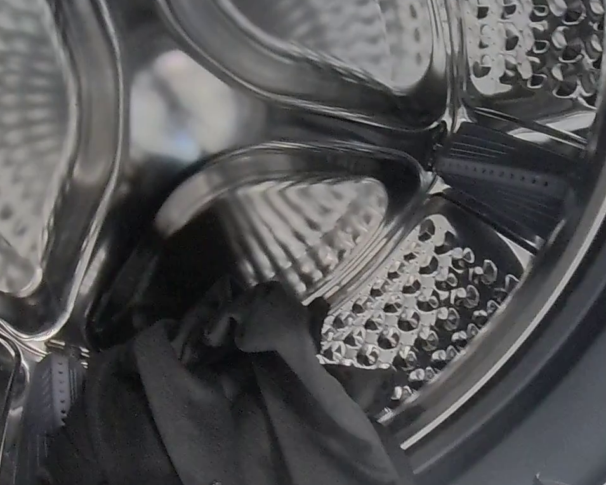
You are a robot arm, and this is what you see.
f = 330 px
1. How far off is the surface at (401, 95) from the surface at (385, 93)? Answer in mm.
Straight line: 20 millimetres.
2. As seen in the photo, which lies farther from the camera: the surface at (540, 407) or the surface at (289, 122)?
That would be the surface at (289, 122).
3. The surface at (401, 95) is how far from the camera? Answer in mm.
Maybe 306 millimetres.
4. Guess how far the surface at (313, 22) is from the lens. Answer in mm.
Looks like 248 millimetres.
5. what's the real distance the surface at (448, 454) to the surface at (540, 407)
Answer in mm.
Somewhere around 50 millimetres.
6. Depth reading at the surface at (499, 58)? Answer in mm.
The surface at (499, 58) sits about 249 millimetres away.
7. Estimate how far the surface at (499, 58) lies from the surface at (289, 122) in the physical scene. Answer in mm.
roughly 191 millimetres
